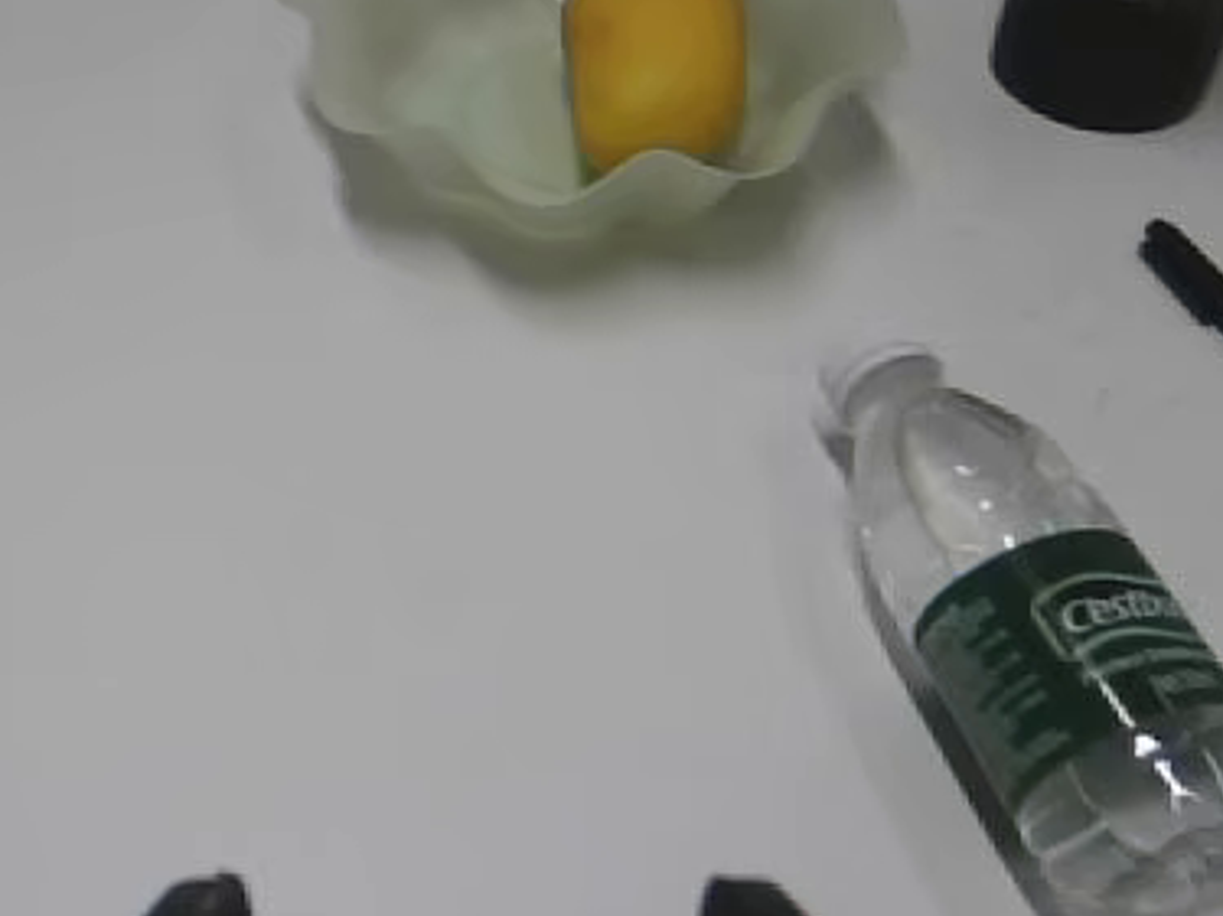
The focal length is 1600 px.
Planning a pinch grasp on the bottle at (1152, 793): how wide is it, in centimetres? about 5.6 centimetres
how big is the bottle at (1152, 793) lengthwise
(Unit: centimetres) about 16.4 centimetres
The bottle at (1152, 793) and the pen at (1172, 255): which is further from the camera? the pen
